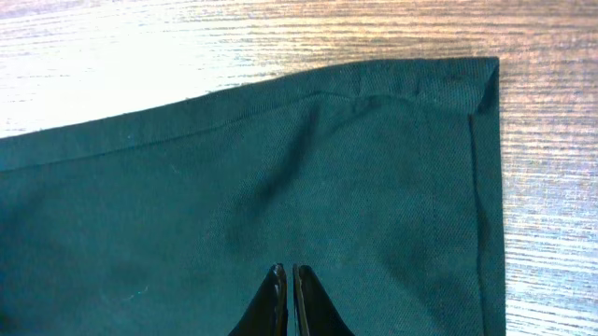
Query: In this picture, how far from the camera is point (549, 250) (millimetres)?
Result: 118
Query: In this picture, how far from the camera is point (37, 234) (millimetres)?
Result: 183
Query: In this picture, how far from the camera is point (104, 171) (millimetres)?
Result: 167
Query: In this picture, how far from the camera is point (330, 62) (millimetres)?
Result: 134
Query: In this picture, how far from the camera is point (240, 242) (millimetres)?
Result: 149
